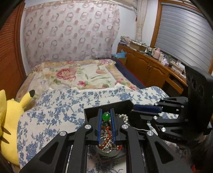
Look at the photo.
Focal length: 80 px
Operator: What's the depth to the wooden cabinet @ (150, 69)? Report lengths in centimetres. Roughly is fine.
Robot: roughly 130 centimetres
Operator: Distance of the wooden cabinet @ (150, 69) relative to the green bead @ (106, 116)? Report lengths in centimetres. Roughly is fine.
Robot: roughly 148 centimetres
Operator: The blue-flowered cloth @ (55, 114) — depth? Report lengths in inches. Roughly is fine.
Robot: roughly 8 inches
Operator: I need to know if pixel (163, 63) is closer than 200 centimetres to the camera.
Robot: yep
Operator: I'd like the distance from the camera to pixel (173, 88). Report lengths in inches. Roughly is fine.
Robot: roughly 40 inches
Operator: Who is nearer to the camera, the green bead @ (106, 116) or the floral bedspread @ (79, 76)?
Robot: the green bead
